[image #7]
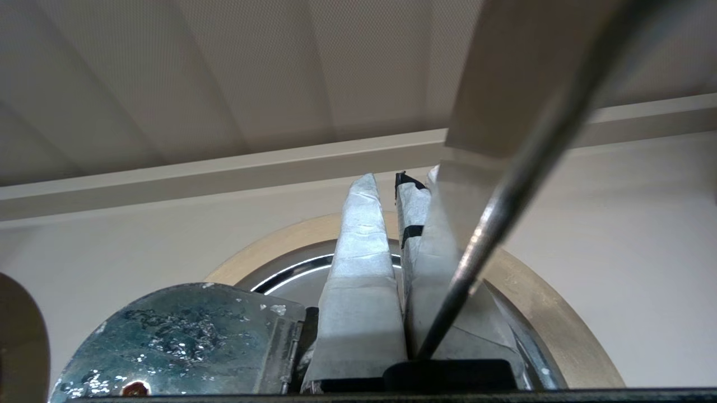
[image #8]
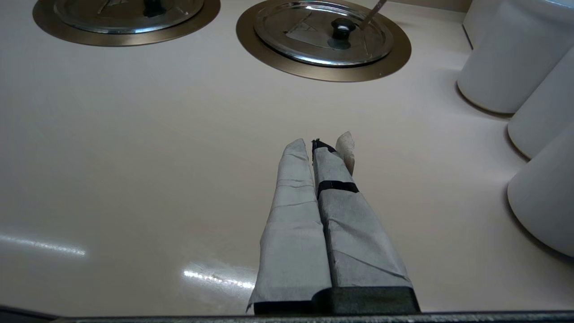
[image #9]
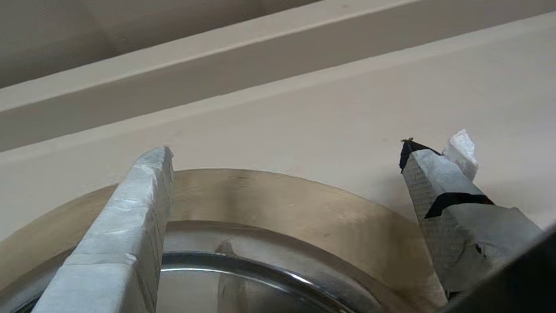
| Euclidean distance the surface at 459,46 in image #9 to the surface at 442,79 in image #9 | 0.019 metres |
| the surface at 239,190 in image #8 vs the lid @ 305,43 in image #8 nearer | the surface at 239,190 in image #8 |
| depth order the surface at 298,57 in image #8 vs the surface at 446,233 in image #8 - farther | the surface at 298,57 in image #8 |
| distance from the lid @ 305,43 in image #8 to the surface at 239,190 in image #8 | 0.281 metres |
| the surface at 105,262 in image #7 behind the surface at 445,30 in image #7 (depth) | 0.041 metres |
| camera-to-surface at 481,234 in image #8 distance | 0.274 metres |
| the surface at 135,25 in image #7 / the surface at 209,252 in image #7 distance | 0.153 metres |
